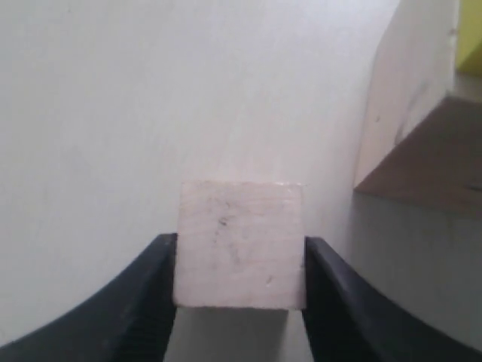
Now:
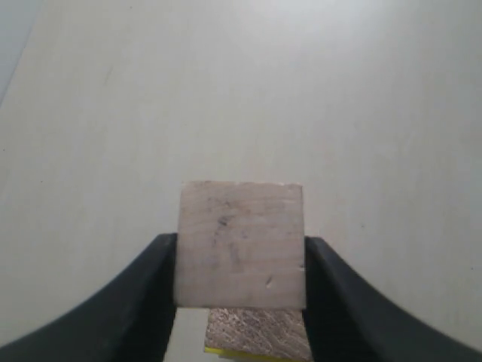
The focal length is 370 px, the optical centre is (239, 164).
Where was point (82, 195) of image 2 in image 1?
out of view
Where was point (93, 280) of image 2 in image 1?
[66, 38]
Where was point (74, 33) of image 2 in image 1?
out of view
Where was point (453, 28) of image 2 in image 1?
out of view
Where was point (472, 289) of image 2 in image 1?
out of view
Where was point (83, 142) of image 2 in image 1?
out of view
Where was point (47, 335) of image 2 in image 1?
on the gripper
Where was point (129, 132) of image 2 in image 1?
out of view
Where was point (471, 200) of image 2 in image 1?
out of view
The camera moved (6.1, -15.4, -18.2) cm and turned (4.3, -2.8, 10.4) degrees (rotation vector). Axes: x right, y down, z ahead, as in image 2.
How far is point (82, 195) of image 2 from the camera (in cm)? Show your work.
Match in image 1: out of view, so can't triangulate
Depth ~ 42.8 cm
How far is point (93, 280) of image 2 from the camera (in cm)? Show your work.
Match in image 1: (66, 38)
Lens distortion: small
With the camera's turn undone = (66, 38) rotated by (-4.3, 2.8, -10.4) degrees = (74, 101)
Disparity in y = 101 - 280 = -179 px
Pixels from centre = 101 - 164 = -63 px
Depth = (focal length * move down - pixels from centre * move ahead) / disparity = (370 * (-15.4) - (-63) * (-18.2)) / (-179) = (-5698 - 1146.6) / (-179) = -6844.6 / (-179) = 38.2 cm
